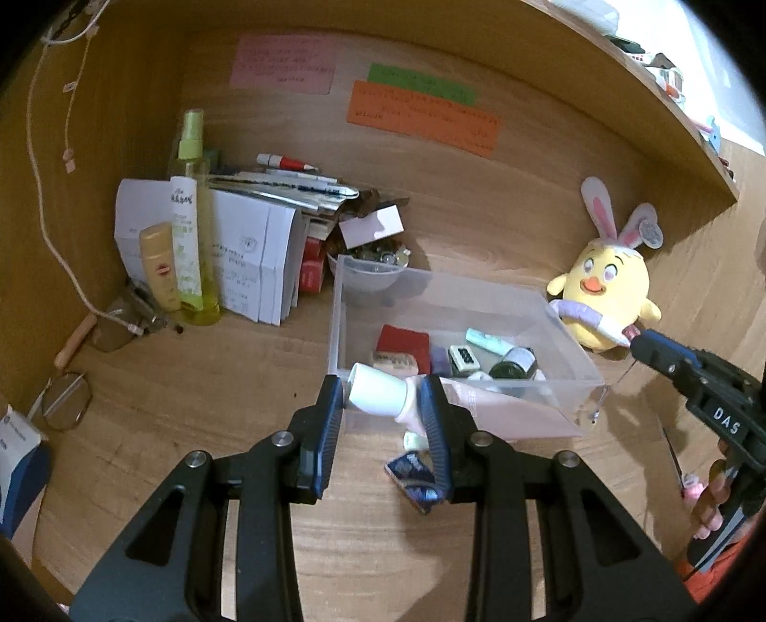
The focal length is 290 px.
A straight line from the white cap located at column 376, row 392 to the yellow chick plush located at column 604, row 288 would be four hundred four millimetres long.
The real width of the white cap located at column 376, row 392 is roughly twenty-four millimetres.
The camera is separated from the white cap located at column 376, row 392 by one hundred thirteen millimetres.
